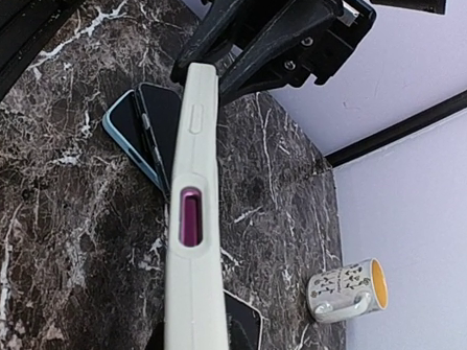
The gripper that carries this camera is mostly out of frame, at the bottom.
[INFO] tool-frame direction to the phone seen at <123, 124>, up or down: down
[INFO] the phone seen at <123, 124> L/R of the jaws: left
